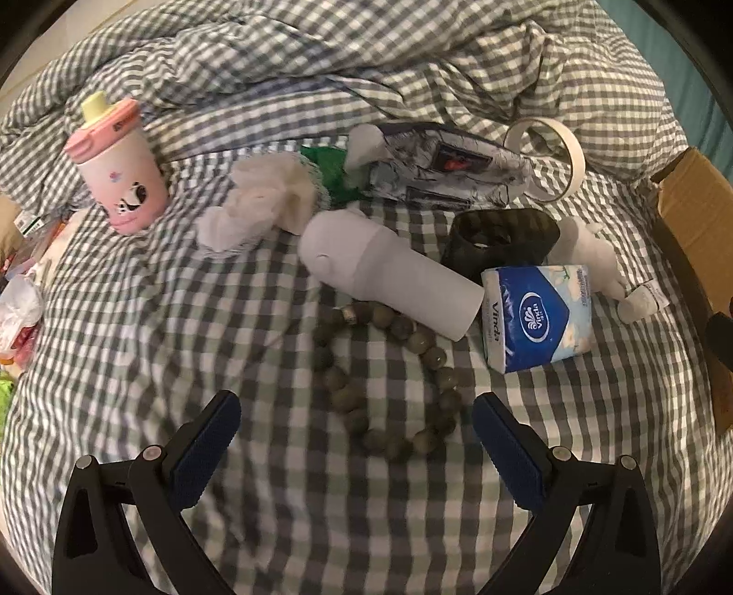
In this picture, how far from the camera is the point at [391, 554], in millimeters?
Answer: The depth is 90 mm.
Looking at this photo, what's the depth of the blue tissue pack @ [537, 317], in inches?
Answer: Roughly 4.7 in.
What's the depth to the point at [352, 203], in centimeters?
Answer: Roughly 20.5 cm.
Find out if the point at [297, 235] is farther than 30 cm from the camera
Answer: no
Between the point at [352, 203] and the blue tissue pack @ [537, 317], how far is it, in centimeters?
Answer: Roughly 15.2 cm.
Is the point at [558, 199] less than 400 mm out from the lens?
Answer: yes
